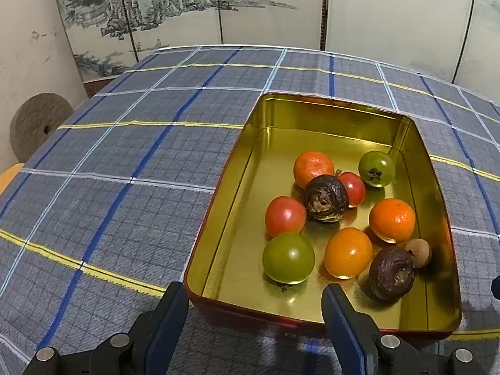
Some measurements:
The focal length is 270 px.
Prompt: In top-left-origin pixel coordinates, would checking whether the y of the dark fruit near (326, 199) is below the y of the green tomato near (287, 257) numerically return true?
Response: Yes

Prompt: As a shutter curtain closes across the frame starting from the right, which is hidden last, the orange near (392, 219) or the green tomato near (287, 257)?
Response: The green tomato

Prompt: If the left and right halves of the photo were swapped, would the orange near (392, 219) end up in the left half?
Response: Yes

